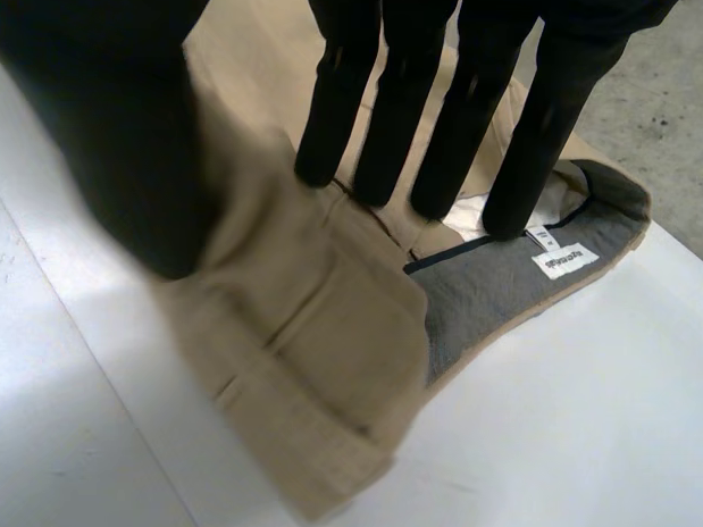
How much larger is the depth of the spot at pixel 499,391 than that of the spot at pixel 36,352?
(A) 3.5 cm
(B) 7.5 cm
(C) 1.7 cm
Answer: (B) 7.5 cm
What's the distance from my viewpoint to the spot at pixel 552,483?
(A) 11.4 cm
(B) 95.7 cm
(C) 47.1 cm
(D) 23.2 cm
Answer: (D) 23.2 cm
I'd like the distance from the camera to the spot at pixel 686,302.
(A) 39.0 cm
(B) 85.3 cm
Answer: (A) 39.0 cm
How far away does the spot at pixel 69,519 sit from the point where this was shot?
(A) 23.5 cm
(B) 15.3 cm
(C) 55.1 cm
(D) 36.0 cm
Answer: (B) 15.3 cm
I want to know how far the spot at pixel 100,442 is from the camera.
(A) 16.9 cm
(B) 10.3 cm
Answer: (A) 16.9 cm
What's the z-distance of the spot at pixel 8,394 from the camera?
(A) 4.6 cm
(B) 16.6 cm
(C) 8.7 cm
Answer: (B) 16.6 cm
